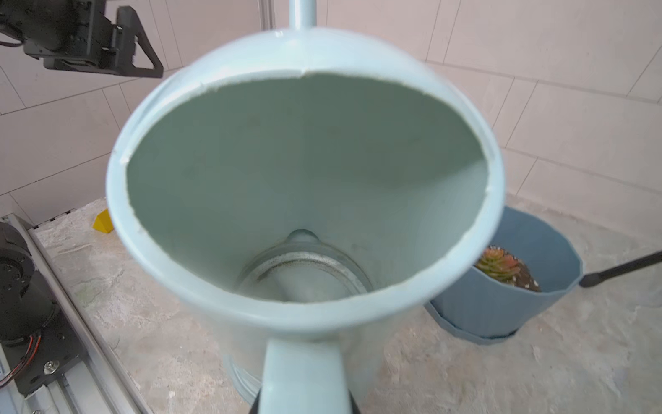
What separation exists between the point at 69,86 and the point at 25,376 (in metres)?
0.517

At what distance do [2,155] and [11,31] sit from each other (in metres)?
0.368

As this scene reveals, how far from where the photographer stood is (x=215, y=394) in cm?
30.8

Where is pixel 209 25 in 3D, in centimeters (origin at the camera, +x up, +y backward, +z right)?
(44.5, -75.8, -32.8)

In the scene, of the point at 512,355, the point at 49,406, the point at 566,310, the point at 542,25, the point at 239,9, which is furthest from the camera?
the point at 239,9

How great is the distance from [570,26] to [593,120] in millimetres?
154

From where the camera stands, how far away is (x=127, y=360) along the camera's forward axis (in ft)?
1.067

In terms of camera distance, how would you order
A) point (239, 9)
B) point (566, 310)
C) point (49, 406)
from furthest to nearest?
point (239, 9) > point (566, 310) > point (49, 406)

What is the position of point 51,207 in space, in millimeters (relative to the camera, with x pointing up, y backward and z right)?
(1, -558, -614)

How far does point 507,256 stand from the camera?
399mm

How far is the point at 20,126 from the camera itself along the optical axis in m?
0.491

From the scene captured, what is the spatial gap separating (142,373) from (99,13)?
1.325ft

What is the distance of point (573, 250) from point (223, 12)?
2.934ft

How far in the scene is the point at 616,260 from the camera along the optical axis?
52.8cm

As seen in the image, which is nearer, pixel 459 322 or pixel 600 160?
pixel 459 322

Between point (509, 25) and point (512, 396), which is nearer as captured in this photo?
point (512, 396)

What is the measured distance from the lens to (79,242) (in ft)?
1.536

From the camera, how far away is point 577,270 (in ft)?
1.076

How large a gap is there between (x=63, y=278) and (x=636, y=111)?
38.12 inches

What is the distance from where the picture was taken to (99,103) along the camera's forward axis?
59.3 cm

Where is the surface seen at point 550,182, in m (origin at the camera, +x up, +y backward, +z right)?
(0.043, -0.635, 0.443)

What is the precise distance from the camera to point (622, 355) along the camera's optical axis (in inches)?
15.56

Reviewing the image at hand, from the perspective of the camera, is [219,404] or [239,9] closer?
[219,404]
